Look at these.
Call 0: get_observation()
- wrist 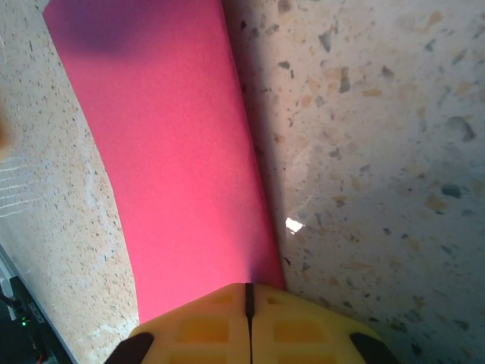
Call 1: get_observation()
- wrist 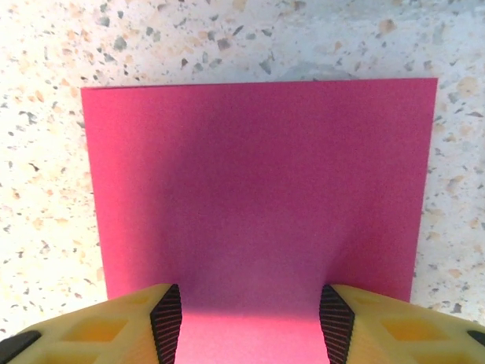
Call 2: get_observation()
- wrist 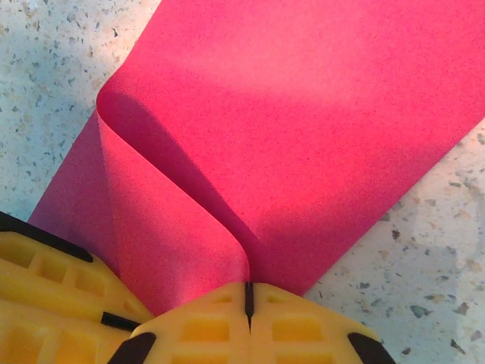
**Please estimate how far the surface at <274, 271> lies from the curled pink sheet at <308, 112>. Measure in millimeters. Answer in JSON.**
{"estimate_mm": 47}

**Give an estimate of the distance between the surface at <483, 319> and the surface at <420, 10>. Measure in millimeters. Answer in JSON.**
{"estimate_mm": 78}

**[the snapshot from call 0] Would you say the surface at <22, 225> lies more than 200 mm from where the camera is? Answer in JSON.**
{"estimate": true}

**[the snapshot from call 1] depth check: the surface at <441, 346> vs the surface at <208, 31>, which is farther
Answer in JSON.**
{"estimate": "surface at <208, 31>"}

